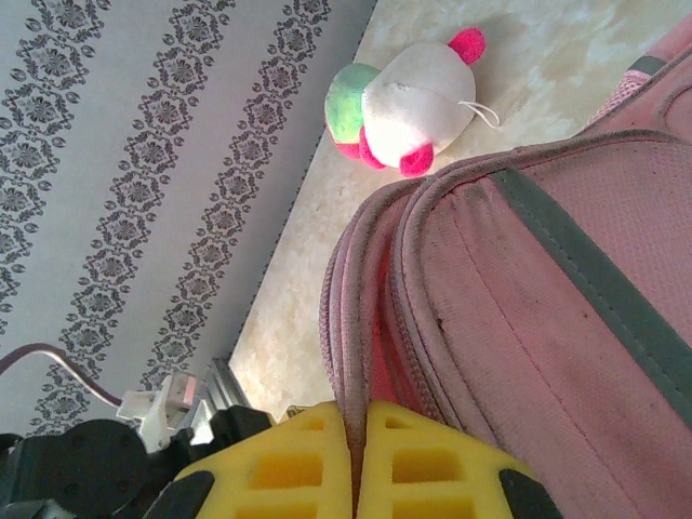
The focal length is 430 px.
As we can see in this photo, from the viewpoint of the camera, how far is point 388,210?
0.391ft

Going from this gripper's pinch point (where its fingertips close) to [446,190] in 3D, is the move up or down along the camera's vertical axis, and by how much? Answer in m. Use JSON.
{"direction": "up", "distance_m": 0.059}

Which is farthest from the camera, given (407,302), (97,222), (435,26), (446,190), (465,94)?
(97,222)

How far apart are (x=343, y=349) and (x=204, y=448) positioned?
0.299 meters

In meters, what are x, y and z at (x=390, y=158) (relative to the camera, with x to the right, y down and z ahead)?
(0.044, -0.104, 0.421)

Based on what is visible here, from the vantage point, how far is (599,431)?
0.388ft

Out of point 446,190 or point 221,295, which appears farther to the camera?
point 221,295

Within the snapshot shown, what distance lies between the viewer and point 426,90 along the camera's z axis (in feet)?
1.232

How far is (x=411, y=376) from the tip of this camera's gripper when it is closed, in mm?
19

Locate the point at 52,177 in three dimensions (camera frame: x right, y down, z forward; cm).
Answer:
(-38.3, -11.2, 54.9)

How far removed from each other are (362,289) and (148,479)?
25.3 centimetres

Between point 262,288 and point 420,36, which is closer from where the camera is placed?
point 420,36

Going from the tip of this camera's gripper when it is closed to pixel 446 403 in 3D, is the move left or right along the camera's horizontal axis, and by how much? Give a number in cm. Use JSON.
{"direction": "right", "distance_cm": 2.2}

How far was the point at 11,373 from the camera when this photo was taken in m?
0.602

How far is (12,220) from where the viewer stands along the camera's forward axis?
542 millimetres

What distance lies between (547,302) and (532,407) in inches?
1.39

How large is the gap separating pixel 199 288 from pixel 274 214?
0.174m

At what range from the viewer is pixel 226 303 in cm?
73.6

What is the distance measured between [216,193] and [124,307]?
0.743ft

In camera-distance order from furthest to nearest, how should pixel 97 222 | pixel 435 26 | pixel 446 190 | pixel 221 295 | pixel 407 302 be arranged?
1. pixel 221 295
2. pixel 97 222
3. pixel 435 26
4. pixel 446 190
5. pixel 407 302

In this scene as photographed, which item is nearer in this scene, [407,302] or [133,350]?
[407,302]

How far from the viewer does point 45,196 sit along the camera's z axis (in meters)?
0.551

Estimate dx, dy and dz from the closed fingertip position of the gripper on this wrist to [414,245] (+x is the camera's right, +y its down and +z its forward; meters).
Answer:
(0.018, -0.040, 0.022)

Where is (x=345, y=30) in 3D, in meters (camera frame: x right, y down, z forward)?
(-0.001, -0.374, 0.677)

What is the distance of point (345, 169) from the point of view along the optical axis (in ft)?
1.878

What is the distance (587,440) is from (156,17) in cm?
64.7

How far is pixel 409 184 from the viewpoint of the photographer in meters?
0.130
